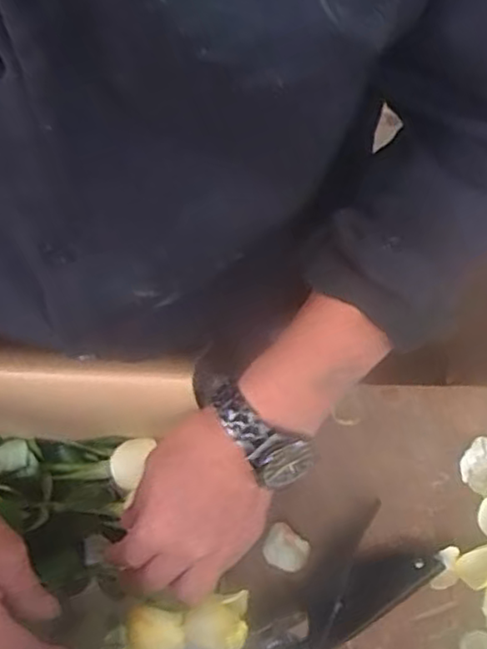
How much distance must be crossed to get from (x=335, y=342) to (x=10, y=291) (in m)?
0.169

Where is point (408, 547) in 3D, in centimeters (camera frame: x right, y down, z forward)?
(13.3, 18.1, 50.3)

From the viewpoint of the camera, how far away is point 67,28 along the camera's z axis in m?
0.206

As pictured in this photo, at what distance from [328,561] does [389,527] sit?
5.9cm

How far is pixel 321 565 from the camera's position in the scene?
49.6 centimetres

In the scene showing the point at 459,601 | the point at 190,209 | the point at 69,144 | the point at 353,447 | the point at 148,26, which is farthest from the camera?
the point at 353,447

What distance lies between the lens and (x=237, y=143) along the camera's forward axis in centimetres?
27.0

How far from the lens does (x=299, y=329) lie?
38.9 cm

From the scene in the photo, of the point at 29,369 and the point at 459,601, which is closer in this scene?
the point at 29,369

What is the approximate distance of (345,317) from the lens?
379mm

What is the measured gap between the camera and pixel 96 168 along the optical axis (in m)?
0.262

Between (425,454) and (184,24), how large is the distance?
0.428m

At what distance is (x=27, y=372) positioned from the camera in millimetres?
400

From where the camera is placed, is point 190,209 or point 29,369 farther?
point 29,369

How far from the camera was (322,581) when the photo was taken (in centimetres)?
48.7

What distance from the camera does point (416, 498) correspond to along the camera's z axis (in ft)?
1.721

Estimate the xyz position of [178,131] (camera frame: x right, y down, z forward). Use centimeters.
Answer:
(-2.2, -7.0, 26.1)

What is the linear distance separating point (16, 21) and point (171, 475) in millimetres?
260

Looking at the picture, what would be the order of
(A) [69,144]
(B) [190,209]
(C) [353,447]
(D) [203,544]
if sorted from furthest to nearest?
1. (C) [353,447]
2. (D) [203,544]
3. (B) [190,209]
4. (A) [69,144]

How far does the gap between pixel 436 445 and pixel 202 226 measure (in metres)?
0.334

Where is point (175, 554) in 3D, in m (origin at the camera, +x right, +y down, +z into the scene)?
(-0.041, 0.141, 0.396)

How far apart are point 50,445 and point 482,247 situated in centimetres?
35.1

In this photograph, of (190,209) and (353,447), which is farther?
(353,447)
